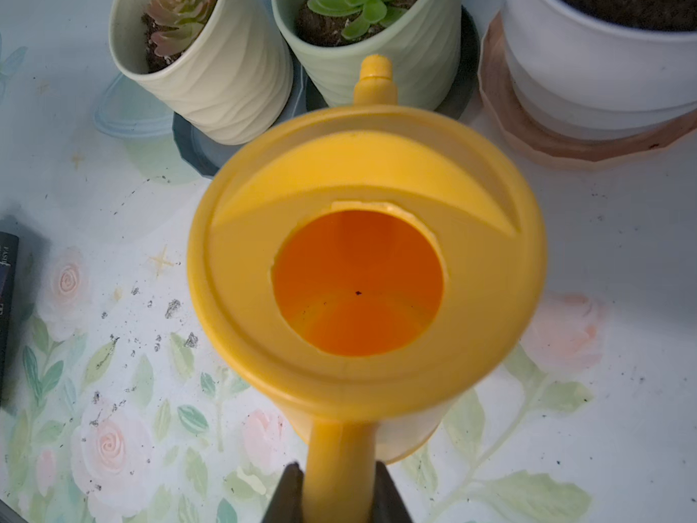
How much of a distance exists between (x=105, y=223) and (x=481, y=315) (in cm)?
41.7

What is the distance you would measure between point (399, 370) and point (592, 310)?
0.200 m

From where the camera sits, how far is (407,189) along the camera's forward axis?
3.82 inches

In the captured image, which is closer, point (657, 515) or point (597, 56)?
point (597, 56)

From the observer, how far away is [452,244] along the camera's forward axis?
0.088m

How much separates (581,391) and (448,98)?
198 millimetres

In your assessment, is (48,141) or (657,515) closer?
(657,515)

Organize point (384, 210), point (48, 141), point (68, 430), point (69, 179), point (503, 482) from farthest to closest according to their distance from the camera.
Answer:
point (48, 141) → point (69, 179) → point (68, 430) → point (503, 482) → point (384, 210)

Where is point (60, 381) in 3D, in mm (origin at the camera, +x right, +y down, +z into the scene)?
(-317, 122, 348)

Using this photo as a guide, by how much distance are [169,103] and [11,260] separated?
0.332 meters

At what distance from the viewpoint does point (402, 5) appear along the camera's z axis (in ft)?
0.655

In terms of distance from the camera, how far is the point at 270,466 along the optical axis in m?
0.260

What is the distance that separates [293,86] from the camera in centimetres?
29.8

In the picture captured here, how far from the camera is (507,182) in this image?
9.3 cm

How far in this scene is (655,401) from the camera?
0.656ft

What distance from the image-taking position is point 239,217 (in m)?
0.091

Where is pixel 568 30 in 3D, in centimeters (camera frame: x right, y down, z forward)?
(7.9, -7.8, 13.4)

